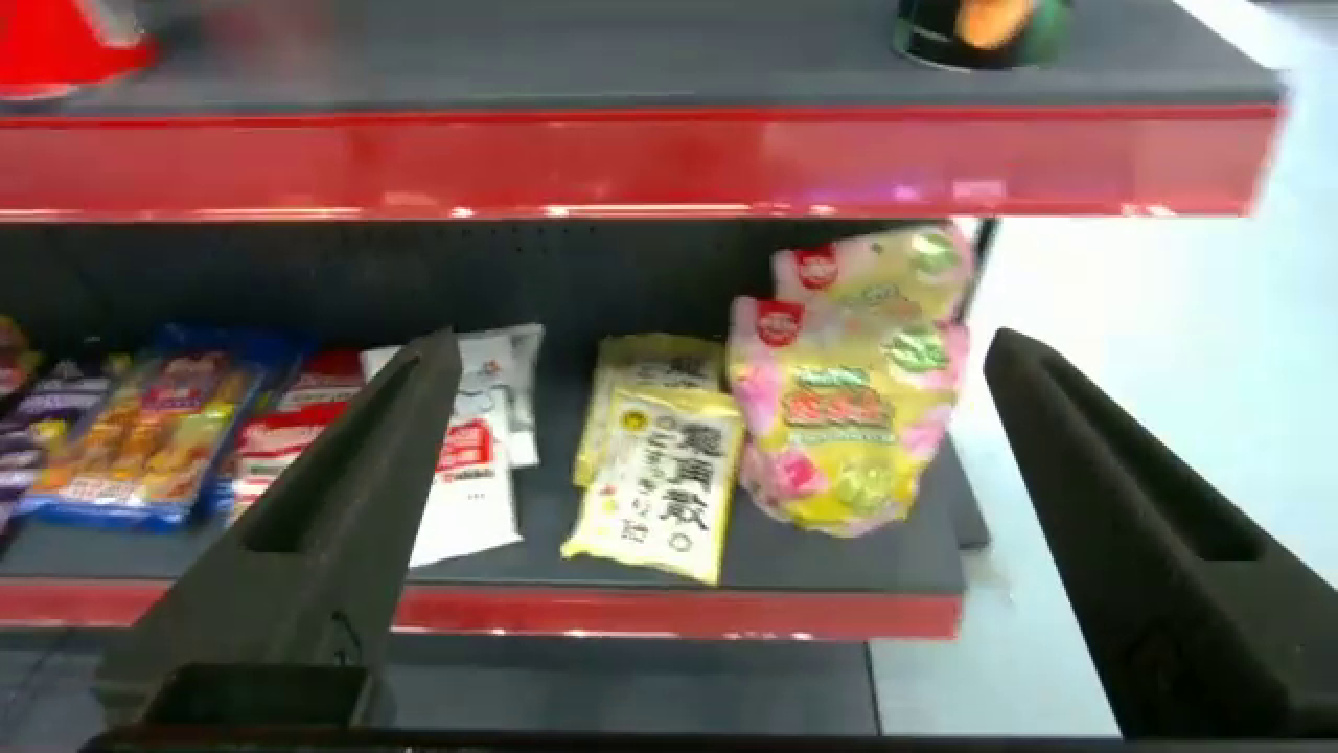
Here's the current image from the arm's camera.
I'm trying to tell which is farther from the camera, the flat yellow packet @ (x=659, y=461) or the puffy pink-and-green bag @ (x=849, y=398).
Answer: The flat yellow packet
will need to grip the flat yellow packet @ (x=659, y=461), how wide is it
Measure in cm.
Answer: Approx. 11.8 cm
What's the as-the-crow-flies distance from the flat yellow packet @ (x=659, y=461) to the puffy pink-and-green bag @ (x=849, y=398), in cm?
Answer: Approx. 19.1 cm
